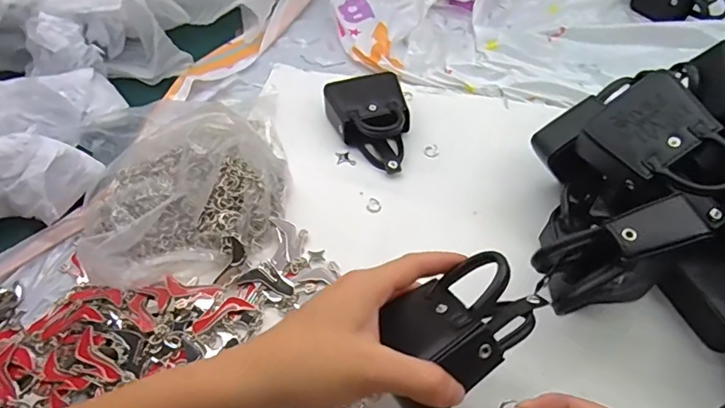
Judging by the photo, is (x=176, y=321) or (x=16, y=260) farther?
(x=16, y=260)

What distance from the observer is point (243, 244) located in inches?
16.12

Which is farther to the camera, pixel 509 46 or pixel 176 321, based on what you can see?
pixel 509 46

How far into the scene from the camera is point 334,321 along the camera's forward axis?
9.46 inches

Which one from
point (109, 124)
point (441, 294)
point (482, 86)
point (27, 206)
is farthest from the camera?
point (482, 86)

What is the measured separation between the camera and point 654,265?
0.324 meters

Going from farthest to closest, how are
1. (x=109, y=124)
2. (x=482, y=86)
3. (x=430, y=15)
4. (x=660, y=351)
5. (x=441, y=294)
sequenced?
(x=430, y=15) → (x=482, y=86) → (x=109, y=124) → (x=660, y=351) → (x=441, y=294)

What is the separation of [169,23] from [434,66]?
1.021ft

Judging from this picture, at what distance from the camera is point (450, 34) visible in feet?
1.974

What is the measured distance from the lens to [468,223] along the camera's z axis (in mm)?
445

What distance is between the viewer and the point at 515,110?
0.532 m

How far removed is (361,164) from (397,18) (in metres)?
0.217

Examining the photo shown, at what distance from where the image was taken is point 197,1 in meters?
0.615

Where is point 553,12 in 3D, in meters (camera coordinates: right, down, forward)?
(0.240, -0.239, 0.638)

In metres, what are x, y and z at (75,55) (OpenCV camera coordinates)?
(-0.277, -0.143, 0.501)

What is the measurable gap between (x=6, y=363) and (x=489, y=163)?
16.83 inches

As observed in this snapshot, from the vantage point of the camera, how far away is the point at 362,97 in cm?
49.0

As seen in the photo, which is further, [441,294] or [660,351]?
[660,351]

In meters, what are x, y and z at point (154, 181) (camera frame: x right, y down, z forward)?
(-0.173, -0.018, 0.424)

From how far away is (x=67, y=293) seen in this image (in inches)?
15.75

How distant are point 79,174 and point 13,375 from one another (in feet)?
0.565

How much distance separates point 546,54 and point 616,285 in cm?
34.3

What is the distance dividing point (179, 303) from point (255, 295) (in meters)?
0.057
